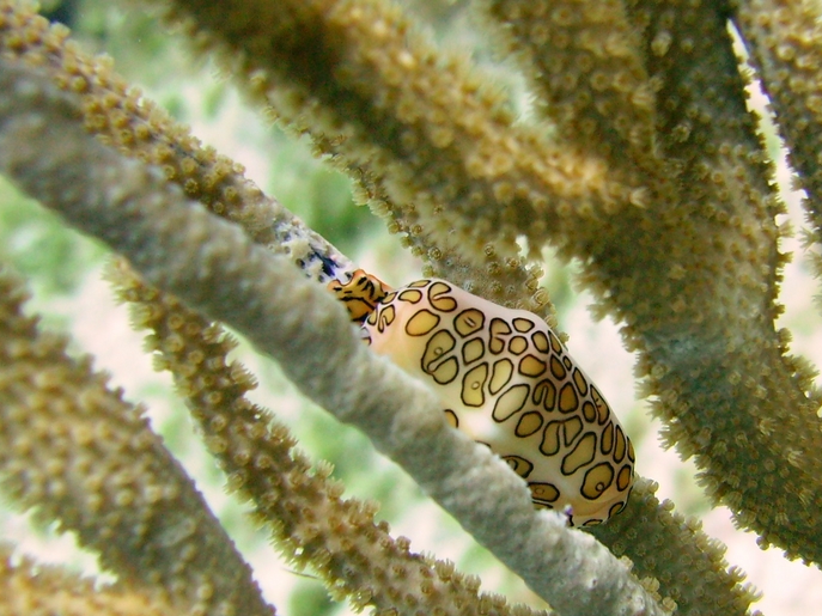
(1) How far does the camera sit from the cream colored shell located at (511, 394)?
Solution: approx. 7.6cm
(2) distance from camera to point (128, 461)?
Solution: approx. 5.7cm
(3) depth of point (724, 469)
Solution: approx. 8.1cm
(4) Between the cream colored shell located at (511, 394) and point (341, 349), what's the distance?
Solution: approx. 2.4cm
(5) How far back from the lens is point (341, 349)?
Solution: approx. 5.5cm
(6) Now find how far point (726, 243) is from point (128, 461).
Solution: approx. 4.3cm
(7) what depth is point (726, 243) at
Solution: approx. 7.0cm
